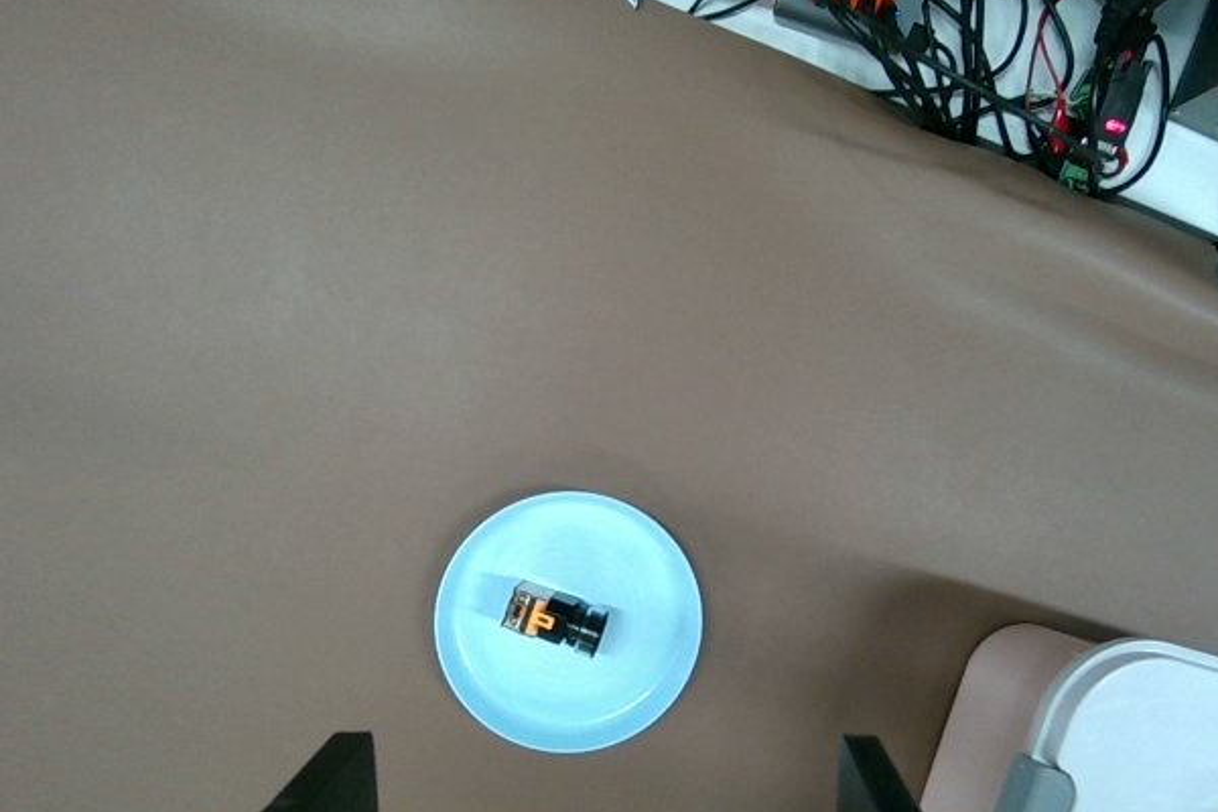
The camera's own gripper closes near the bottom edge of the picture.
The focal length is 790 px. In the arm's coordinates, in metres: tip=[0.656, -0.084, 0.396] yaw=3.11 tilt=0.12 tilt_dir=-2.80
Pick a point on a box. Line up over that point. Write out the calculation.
Box: at (1156, 739)
Where the gripper would land: (579, 546)
Offset right in the image ≈ 0.327 m
Offset up in the image ≈ -0.105 m
Image right, in the arm's axes = (cos(yaw), sin(yaw)) = (cos(3.11), sin(3.11)) = (-1.000, 0.032)
Image up, in the arm's axes = (-sin(yaw), cos(yaw)) = (-0.032, -1.000)
Move = offset right × image right + offset up × image up = 0.327 × (-1.000, 0.032) + (-0.105) × (-0.032, -1.000) = (-0.324, 0.115) m
Target = tip + move = (0.656, -0.084) + (-0.324, 0.115) = (0.332, 0.031) m
Distance to move = √((-0.324)² + 0.115²) = 0.344 m
Lined up already (within 0.02 m)? 0.344 ≥ 0.02, so no
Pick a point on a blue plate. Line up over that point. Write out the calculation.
Blue plate: at (628, 685)
Where the gripper would land: (579, 546)
Offset right in the image ≈ 0.033 m
Offset up in the image ≈ -0.103 m
Image right, in the arm's axes = (cos(yaw), sin(yaw)) = (cos(3.11), sin(3.11)) = (-1.000, 0.032)
Image up, in the arm's axes = (-sin(yaw), cos(yaw)) = (-0.032, -1.000)
Move = offset right × image right + offset up × image up = 0.033 × (-1.000, 0.032) + (-0.103) × (-0.032, -1.000) = (-0.030, 0.104) m
Target = tip + move = (0.656, -0.084) + (-0.030, 0.104) = (0.626, 0.020) m
Distance to move = √((-0.030)² + 0.104²) = 0.108 m
Lined up already (within 0.02 m)? 0.108 ≥ 0.02, so no
